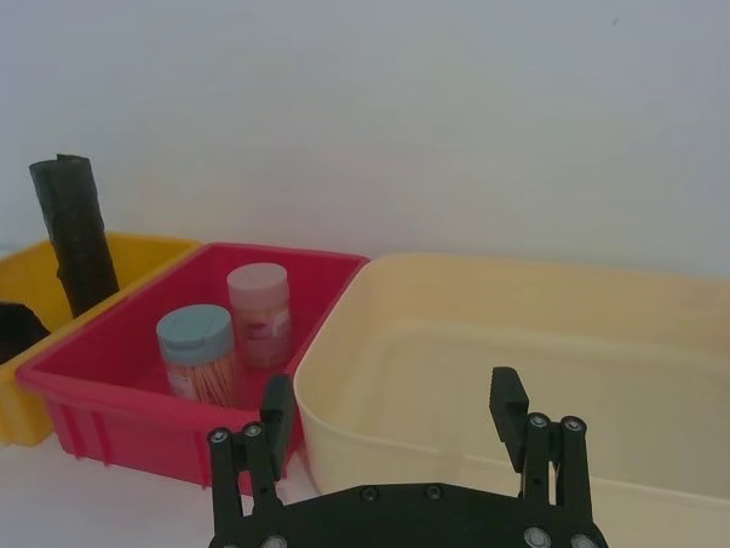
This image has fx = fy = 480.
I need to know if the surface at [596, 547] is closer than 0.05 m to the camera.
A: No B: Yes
A
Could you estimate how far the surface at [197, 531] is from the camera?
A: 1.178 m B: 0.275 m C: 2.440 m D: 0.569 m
B
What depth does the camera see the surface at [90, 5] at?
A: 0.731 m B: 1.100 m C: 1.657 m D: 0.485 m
D
